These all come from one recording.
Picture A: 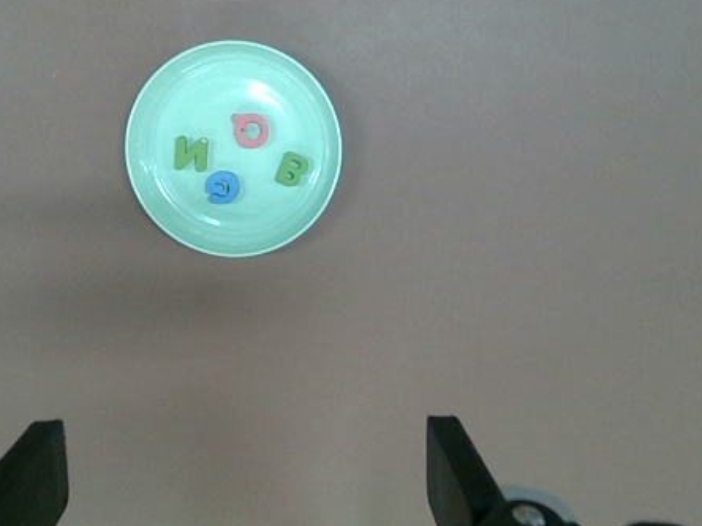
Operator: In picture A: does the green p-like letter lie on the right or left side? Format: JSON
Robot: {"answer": "left"}
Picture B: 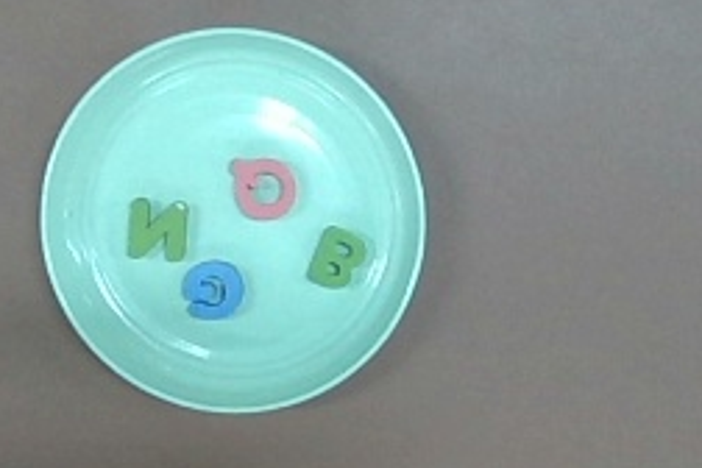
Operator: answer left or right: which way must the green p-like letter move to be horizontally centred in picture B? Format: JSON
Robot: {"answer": "right"}
